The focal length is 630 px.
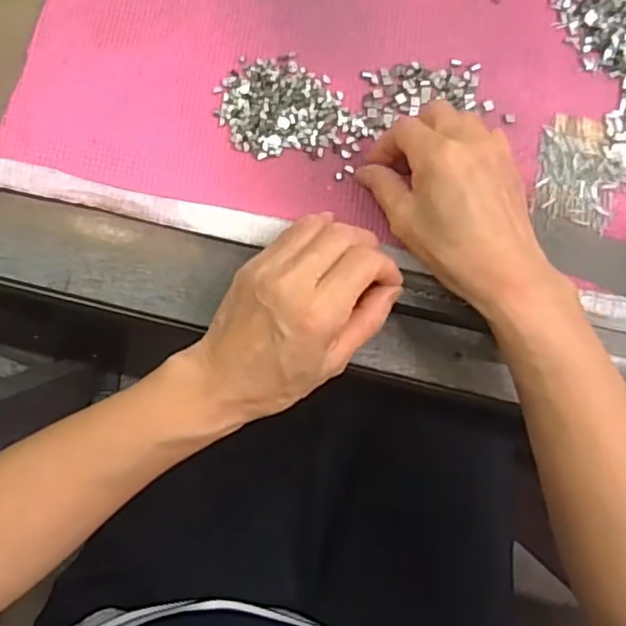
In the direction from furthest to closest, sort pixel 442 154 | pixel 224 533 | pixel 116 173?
pixel 224 533 > pixel 116 173 > pixel 442 154

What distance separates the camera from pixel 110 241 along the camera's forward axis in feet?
1.298

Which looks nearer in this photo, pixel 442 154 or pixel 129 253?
pixel 442 154

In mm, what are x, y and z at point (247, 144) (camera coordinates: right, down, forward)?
(-45, -113, 406)

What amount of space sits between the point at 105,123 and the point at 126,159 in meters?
0.030

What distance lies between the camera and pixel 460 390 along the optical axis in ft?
1.396

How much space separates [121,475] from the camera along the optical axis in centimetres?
35.0

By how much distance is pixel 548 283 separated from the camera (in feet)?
1.140

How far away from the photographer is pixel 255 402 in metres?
0.349

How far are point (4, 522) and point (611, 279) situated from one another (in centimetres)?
39.0

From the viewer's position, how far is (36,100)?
1.271 ft

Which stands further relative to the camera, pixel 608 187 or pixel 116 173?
pixel 608 187

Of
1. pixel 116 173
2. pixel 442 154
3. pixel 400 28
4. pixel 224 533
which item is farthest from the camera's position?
pixel 224 533

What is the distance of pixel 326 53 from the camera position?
1.400 ft

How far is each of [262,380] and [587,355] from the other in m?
0.162

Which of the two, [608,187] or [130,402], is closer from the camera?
[130,402]

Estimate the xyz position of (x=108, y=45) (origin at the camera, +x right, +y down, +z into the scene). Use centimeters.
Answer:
(-14.3, -18.7, 40.0)

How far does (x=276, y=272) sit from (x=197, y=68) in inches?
6.74

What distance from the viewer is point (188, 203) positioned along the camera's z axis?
15.52 inches

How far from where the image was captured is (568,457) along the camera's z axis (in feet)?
1.146

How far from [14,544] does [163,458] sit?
8.7 cm

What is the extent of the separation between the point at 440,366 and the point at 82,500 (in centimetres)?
23.1

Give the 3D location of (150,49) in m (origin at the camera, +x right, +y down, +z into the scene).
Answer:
(-0.114, -0.184, 0.405)
